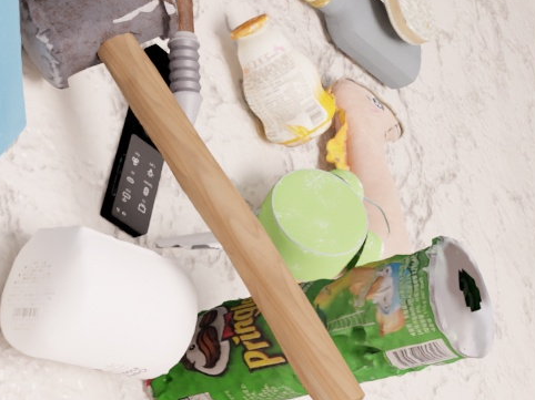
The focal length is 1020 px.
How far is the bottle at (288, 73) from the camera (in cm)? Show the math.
Edges: (244, 20), (311, 140)
Actual size ≈ 11.3 cm
Apparent size = √((311 - 244)² + (140 - 20)²) = 137 px
Depth = focal length · actual size / apparent size = 1020 · 11.3 / 137 = 84.1 cm
